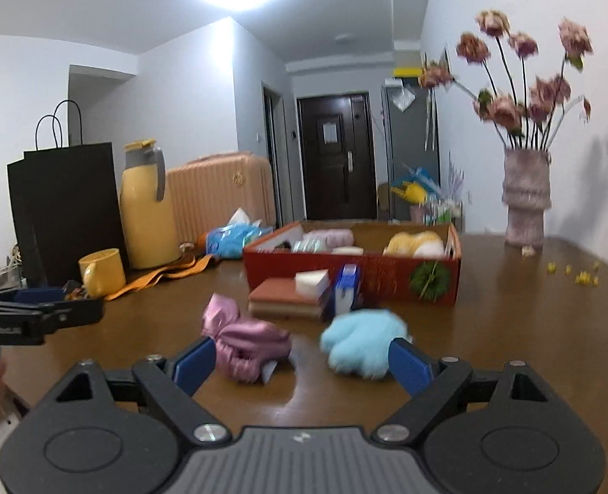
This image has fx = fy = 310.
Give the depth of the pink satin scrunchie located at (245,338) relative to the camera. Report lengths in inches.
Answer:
approximately 10.6 inches
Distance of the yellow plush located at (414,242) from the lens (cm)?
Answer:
approximately 53.4 centimetres
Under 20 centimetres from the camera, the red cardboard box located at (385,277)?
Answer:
no
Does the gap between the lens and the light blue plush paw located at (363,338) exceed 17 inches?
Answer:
no
